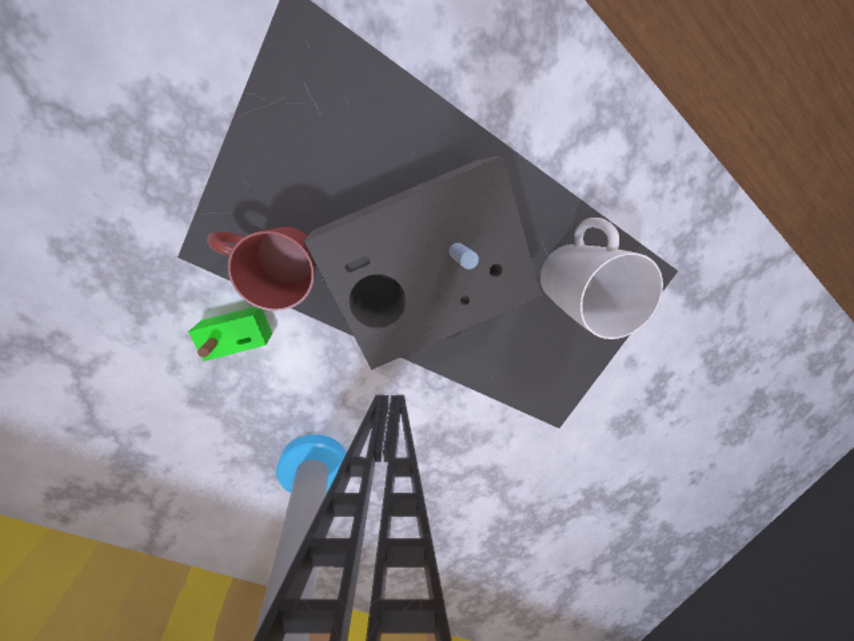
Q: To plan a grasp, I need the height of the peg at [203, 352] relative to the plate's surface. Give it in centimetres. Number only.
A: 2.5
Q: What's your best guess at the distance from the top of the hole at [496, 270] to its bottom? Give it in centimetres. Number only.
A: 2.3
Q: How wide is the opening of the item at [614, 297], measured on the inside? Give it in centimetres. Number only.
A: 8.6
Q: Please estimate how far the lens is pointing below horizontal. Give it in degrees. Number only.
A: 67
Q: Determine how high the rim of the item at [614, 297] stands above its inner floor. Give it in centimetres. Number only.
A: 10.0
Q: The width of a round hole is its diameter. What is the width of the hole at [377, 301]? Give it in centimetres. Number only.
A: 5.4
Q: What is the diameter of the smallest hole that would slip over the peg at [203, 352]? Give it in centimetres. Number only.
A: 1.1
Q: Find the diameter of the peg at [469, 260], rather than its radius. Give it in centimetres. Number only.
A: 1.6
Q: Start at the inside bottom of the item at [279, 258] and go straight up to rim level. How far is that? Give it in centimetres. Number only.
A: 7.4
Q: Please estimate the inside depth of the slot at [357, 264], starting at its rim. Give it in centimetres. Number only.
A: 0.6
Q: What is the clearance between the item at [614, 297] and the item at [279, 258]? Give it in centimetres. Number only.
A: 25.4
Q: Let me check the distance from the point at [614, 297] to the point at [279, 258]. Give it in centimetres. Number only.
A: 38.0
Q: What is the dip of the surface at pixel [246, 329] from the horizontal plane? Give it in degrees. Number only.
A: 0
